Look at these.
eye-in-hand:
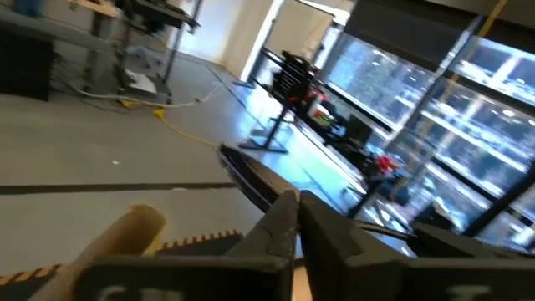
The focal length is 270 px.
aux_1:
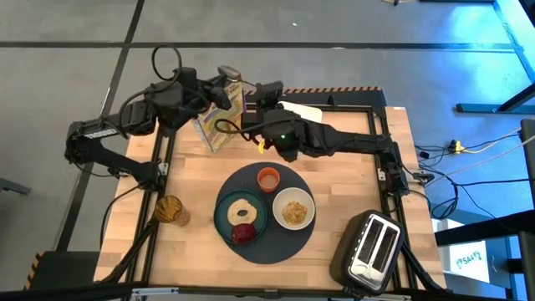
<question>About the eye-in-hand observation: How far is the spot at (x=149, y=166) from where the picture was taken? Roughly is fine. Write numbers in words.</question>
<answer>two hundred seventeen centimetres</answer>
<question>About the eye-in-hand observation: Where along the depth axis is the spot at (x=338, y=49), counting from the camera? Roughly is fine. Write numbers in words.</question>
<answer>four hundred one centimetres</answer>
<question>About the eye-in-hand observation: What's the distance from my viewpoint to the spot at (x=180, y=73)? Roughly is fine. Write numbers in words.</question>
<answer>four hundred thirty-one centimetres</answer>
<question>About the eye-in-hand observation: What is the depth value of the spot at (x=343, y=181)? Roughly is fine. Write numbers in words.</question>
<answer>three hundred seventy-five centimetres</answer>
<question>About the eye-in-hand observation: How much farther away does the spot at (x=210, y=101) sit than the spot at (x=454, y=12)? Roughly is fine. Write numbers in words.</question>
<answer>one hundred one centimetres</answer>
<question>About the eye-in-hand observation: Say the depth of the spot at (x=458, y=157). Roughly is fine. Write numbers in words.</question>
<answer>three hundred centimetres</answer>
